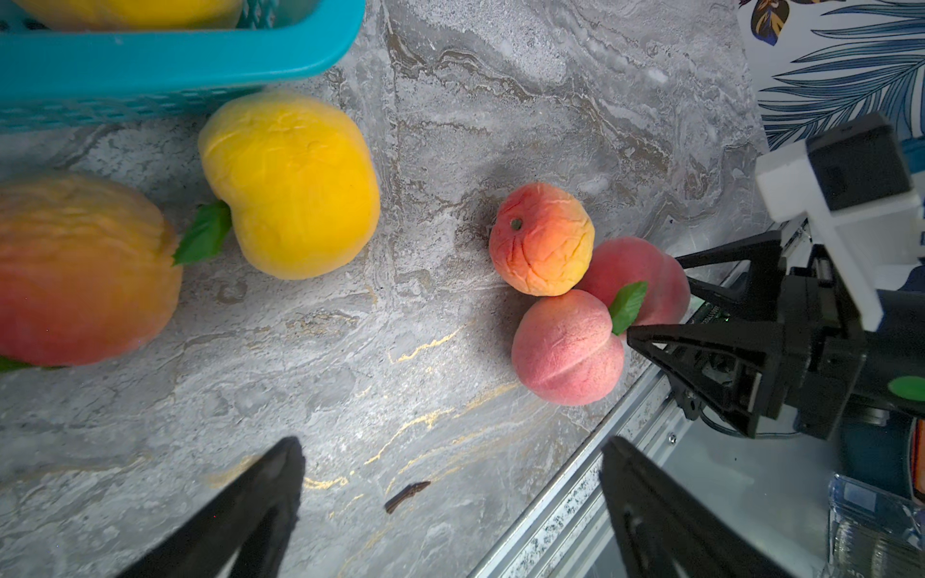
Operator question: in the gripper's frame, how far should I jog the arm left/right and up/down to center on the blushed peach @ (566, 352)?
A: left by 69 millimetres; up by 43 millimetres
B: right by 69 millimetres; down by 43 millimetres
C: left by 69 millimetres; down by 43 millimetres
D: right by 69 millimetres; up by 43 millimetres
B
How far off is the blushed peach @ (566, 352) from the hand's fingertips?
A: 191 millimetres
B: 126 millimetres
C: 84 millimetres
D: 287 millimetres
B
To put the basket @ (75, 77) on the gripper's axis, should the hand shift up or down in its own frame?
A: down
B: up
B
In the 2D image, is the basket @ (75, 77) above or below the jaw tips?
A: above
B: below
A
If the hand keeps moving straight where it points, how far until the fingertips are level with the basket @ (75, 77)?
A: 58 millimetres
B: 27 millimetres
B
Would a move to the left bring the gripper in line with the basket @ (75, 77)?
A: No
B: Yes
B
